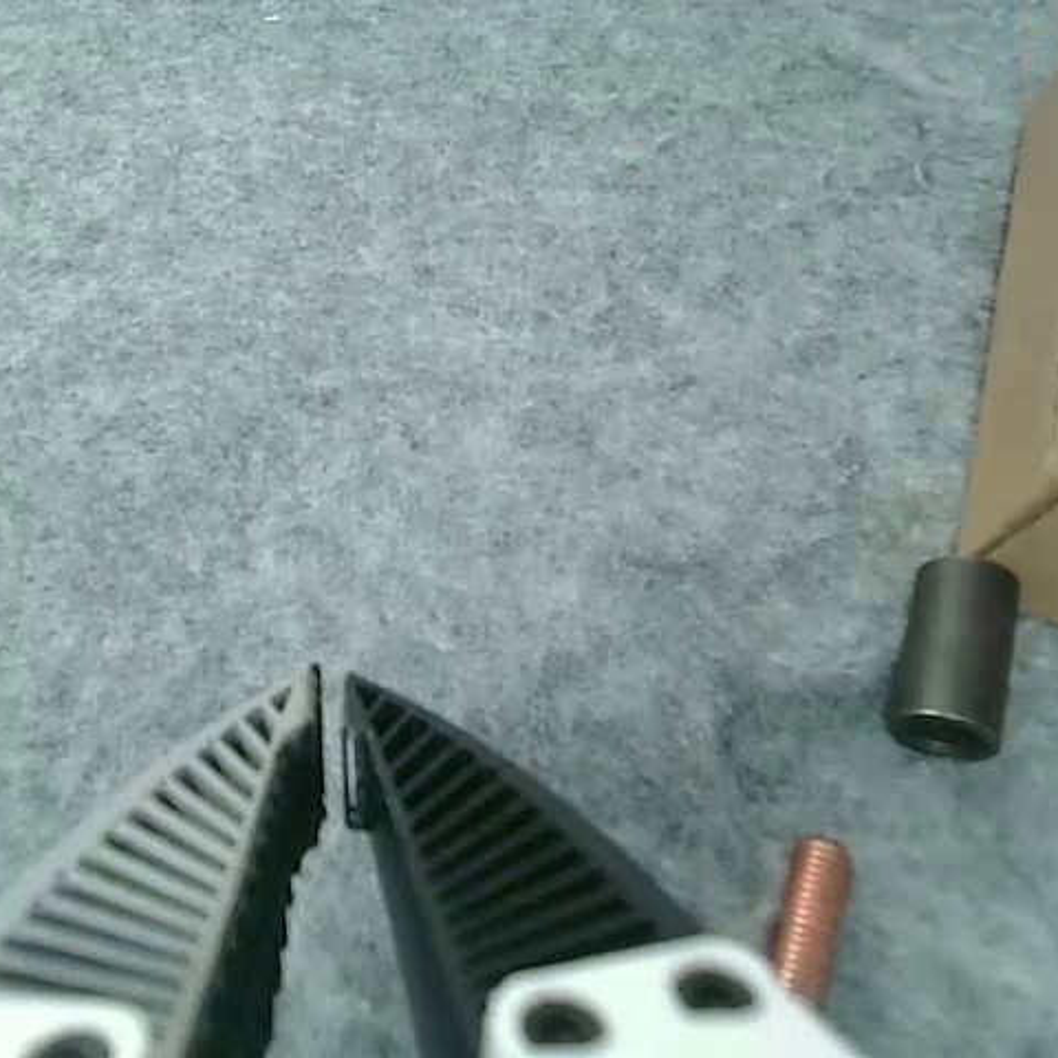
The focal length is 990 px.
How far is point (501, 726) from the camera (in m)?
0.184
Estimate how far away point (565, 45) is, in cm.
26.5
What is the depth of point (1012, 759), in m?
0.182
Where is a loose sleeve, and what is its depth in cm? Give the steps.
Location: (955, 655)
Endpoints: (938, 755), (969, 561)
Span in the image = √((969 - 938)² + (755 - 561)²) = 196 px
True span ≈ 3.6 cm
Depth = focal length · true span / span in the image = 990 · 3.6 / 196 = 18.2 cm
